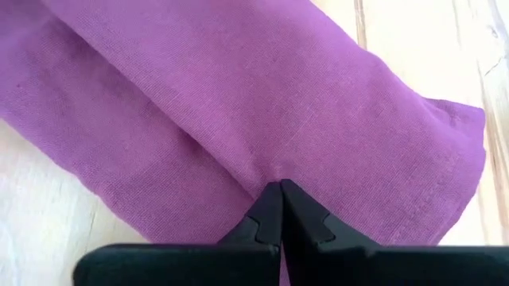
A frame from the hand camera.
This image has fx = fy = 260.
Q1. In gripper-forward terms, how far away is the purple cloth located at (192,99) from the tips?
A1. Approx. 11 millimetres.

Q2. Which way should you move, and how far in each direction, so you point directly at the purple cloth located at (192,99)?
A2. 37 millimetres left and 37 millimetres up.

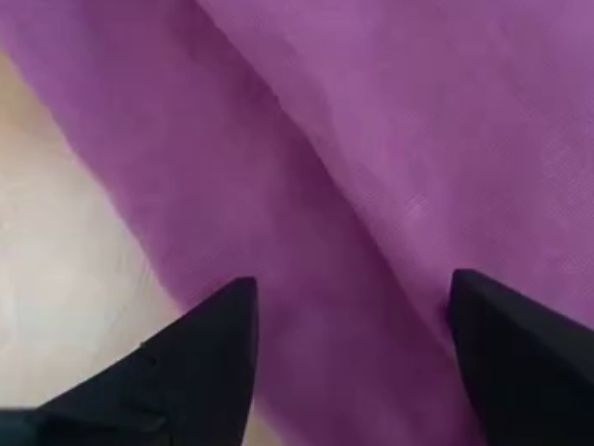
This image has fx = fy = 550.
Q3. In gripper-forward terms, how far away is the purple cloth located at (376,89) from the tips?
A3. Approx. 32 millimetres.

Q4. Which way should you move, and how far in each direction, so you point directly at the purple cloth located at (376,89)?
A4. 7 millimetres right and 37 millimetres up.

